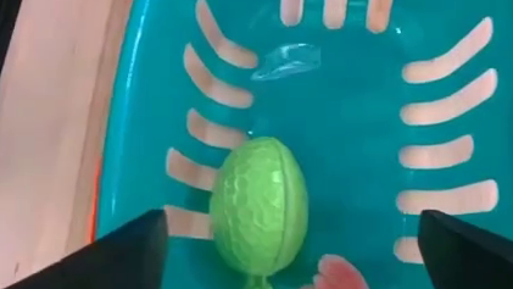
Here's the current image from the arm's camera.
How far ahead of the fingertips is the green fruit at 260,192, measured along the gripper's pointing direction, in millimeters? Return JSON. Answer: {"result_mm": 70}
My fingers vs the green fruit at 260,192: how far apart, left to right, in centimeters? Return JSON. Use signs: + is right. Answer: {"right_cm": -1.5}
